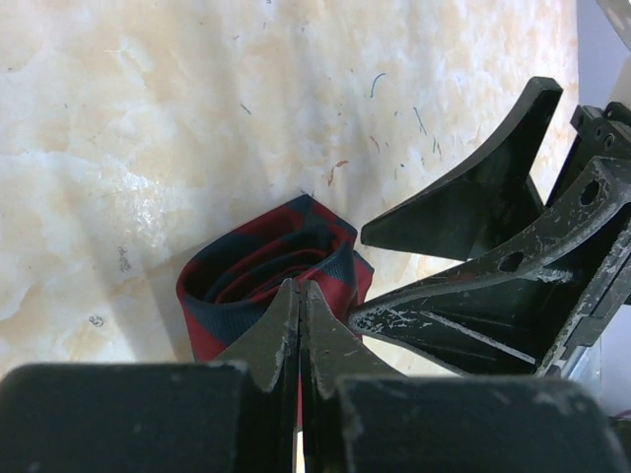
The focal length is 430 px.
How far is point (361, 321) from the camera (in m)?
0.19
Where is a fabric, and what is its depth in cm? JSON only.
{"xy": [294, 243], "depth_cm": 21.0}
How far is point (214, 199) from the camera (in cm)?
19.9
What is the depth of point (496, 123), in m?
0.39
